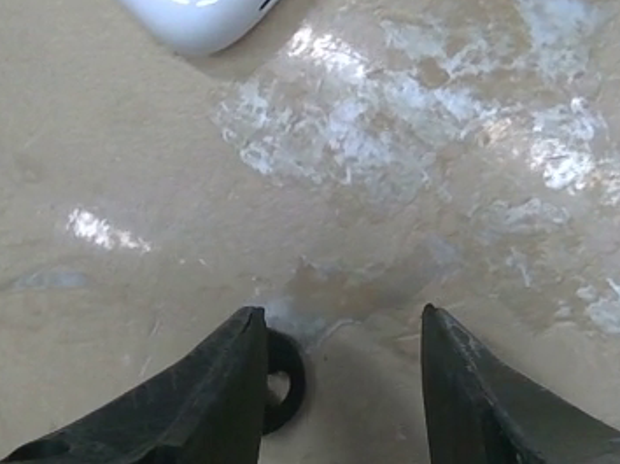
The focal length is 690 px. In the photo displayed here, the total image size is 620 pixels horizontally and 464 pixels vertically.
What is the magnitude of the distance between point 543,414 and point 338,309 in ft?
0.307

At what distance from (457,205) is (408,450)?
63 millimetres

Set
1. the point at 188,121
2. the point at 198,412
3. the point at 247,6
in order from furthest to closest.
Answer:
the point at 188,121 → the point at 247,6 → the point at 198,412

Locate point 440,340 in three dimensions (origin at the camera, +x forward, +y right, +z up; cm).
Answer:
(11.9, 2.3, -1.9)

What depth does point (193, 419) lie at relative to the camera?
0.281ft

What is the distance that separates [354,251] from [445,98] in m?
0.044

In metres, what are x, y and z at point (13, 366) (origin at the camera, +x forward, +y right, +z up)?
(0.198, -0.084, -0.038)

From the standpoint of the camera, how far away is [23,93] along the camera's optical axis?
19.7 centimetres

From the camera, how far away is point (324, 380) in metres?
0.176

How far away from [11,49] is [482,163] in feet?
0.440

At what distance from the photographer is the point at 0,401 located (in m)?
0.199

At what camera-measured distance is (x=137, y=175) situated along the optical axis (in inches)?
7.43

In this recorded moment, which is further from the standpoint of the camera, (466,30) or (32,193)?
(32,193)

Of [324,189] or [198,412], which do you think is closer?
[198,412]

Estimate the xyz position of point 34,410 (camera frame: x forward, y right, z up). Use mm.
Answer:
(196, -77, -50)

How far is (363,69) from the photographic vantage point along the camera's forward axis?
174 mm

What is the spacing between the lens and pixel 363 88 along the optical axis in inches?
6.85

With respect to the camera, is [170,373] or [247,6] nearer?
[170,373]

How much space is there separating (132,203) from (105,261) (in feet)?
0.058

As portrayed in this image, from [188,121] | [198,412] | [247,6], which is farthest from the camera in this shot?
[188,121]

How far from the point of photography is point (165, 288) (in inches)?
7.36

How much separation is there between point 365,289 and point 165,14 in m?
0.082

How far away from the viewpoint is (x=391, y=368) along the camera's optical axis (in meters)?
0.172
